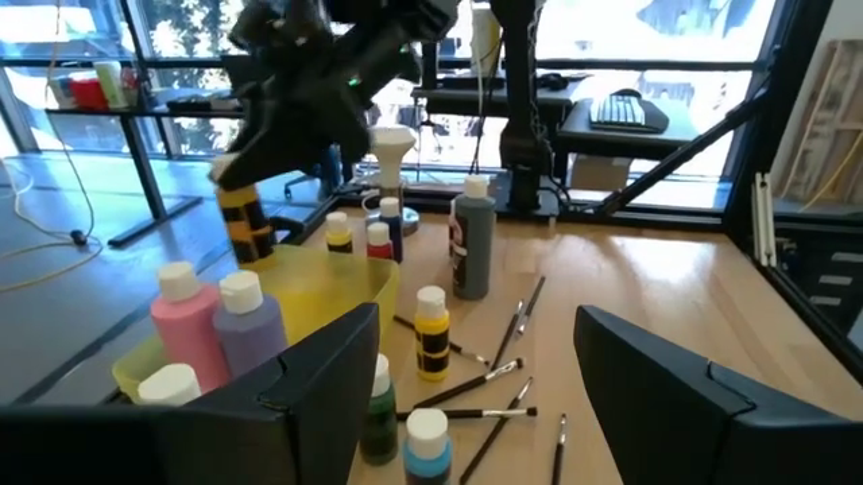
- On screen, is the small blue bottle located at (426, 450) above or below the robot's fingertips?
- below
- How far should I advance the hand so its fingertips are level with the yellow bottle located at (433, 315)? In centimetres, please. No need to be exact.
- 27 cm
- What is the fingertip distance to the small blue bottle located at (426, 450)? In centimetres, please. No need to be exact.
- 21 cm
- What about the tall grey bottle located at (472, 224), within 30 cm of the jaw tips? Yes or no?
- no
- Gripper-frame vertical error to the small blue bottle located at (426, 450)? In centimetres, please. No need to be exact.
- down: 16 cm
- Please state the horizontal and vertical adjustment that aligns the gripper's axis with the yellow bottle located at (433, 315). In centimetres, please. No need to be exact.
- left: 1 cm, then down: 15 cm
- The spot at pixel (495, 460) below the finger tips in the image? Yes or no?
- yes
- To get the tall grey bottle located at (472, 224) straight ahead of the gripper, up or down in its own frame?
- down
